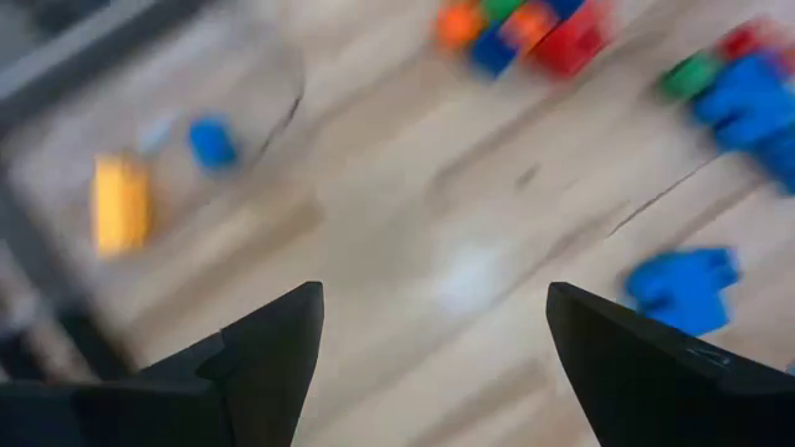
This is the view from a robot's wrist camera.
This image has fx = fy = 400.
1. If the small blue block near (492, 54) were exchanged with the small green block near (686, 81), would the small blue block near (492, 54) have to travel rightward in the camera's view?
yes
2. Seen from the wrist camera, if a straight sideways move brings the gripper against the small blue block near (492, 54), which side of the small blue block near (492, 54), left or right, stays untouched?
right
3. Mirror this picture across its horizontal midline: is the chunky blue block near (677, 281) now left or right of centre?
right
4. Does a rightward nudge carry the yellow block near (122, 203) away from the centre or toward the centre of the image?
toward the centre
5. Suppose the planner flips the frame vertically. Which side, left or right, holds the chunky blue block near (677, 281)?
right
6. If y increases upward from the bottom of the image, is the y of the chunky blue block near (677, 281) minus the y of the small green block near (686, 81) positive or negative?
negative
